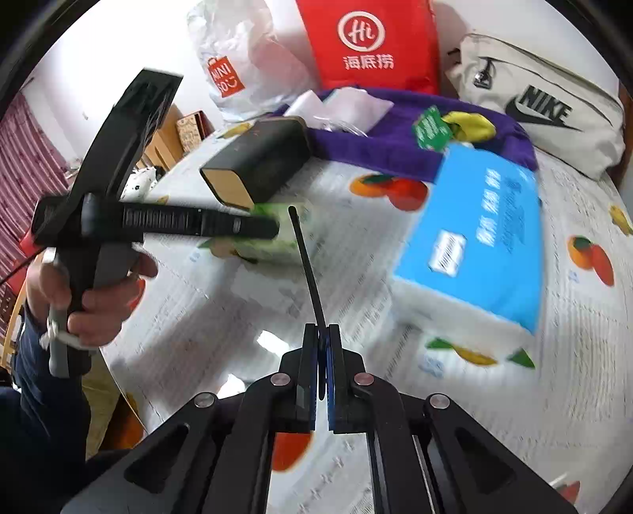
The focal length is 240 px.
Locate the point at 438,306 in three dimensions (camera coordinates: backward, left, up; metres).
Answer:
(-0.116, -0.061, -0.019)

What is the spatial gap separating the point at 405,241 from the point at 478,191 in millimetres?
78

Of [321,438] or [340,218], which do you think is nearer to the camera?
[321,438]

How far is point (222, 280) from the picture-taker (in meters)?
0.216

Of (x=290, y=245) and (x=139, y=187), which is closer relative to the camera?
(x=290, y=245)

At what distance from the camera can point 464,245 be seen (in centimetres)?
11.5

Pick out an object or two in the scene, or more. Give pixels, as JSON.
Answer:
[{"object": "thin black rod", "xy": [306, 260]}]

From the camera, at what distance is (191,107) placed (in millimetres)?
683

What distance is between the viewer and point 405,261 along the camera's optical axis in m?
0.123

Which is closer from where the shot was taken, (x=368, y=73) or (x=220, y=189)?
(x=220, y=189)

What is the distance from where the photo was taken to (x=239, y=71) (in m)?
0.335

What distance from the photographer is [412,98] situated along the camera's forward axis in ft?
1.049

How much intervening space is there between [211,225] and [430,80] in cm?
42.4

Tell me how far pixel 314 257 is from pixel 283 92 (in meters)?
0.400

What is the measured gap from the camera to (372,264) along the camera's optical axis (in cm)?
19.2

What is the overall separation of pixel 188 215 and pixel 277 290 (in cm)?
10.2

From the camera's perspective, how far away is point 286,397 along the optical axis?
7.1 centimetres

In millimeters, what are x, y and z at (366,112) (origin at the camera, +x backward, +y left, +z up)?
(-286, -64, 220)
